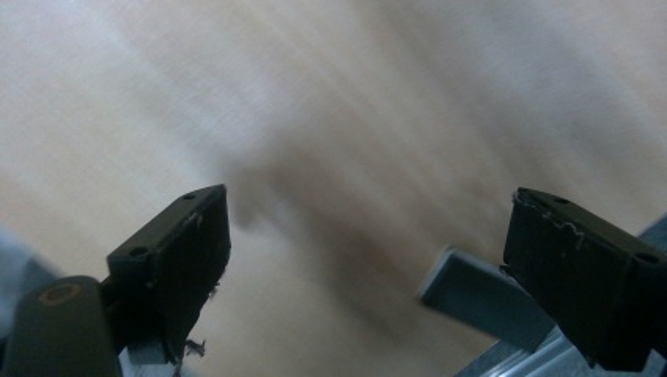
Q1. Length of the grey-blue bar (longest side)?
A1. It comes to about 4.2 centimetres.

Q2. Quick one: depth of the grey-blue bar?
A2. I'd estimate 11.8 centimetres.

